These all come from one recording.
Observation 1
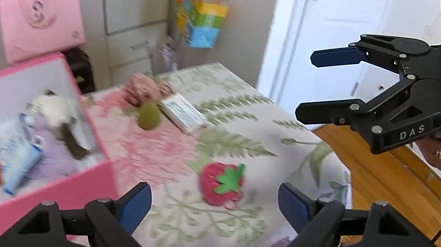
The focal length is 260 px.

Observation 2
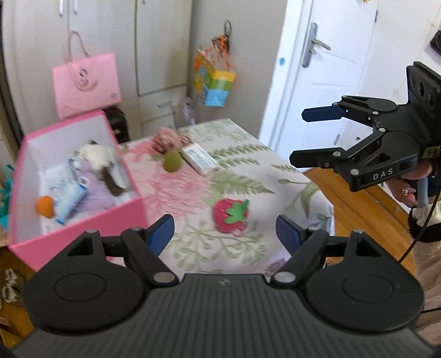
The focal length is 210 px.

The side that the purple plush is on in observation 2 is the left.
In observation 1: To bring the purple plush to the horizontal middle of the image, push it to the right.
